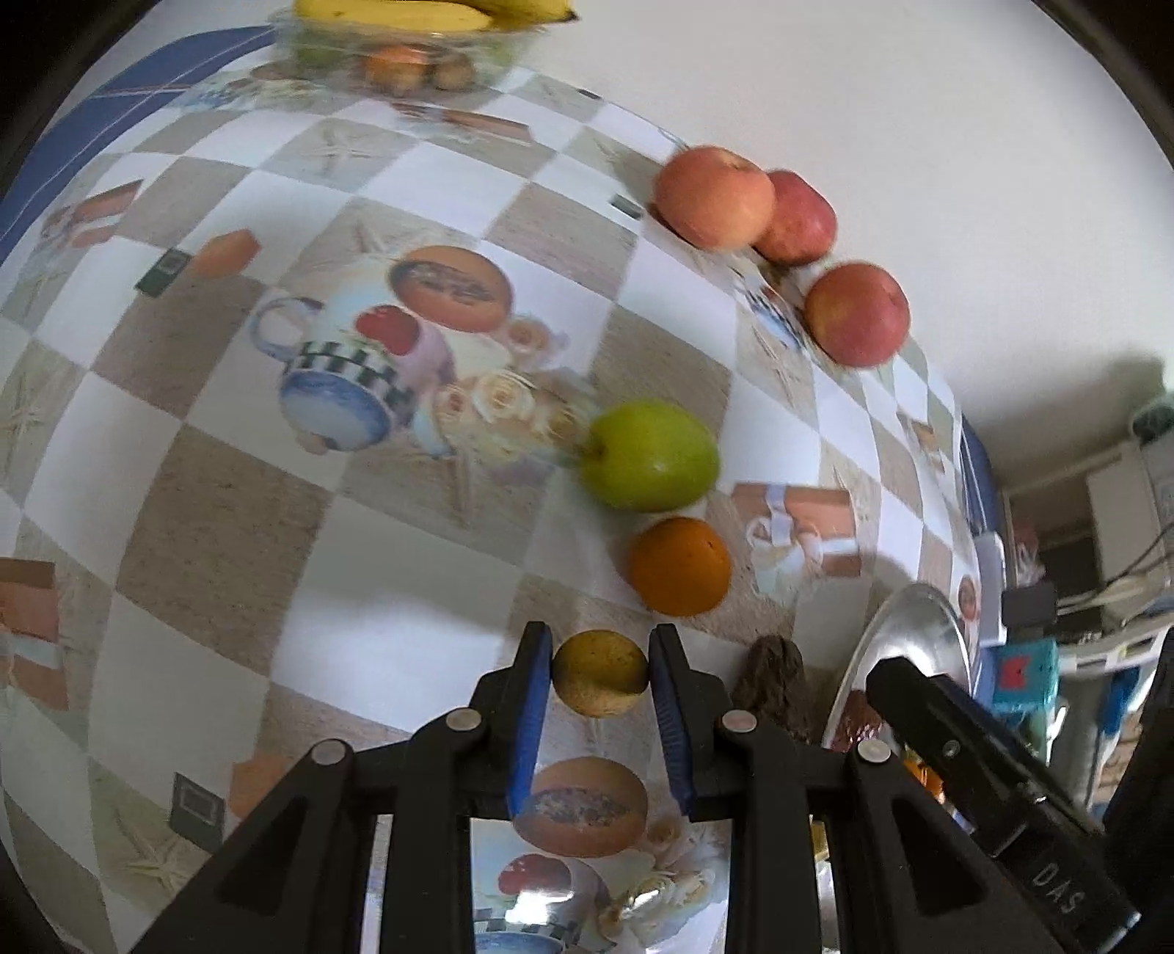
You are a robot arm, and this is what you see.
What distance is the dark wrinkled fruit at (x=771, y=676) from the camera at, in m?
0.159 m.
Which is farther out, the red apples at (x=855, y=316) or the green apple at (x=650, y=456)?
The red apples.
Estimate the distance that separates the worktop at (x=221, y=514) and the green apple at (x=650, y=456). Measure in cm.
13.9 cm.
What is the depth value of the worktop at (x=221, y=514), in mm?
105 mm.
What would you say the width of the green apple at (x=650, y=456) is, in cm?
4.7 cm.
